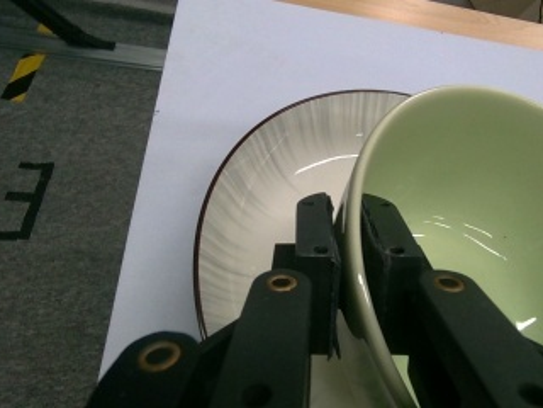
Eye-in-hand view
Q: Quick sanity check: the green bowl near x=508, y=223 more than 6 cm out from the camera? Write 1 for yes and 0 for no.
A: 1
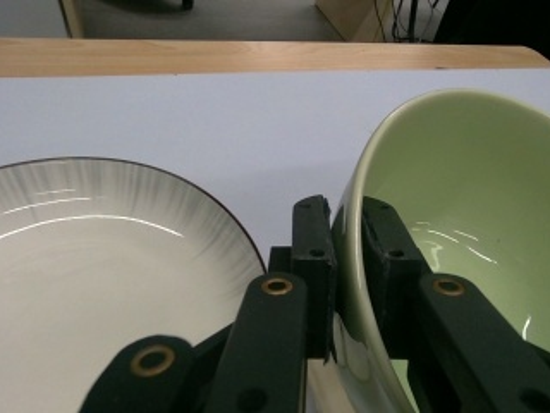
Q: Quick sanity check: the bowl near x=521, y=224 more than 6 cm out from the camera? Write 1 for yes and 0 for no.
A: 1
